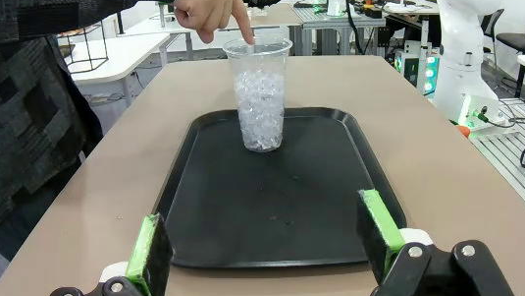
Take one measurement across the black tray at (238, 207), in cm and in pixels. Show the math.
True size ≈ 26.5 cm
Edge pixels: (163, 191), (389, 185)
Apparent size = √((389 − 163)² + (191 − 185)²) = 226 px
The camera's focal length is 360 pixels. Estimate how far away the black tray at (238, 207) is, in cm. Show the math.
Depth = focal length × true size / apparent size = 360 × 26.5 / 226 = 42.2 cm
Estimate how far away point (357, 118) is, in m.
0.579
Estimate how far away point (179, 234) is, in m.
0.352
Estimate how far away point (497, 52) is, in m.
2.818
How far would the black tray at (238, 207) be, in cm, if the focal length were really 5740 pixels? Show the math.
Depth = focal length × true size / apparent size = 5740 × 26.5 / 226 = 673.1 cm
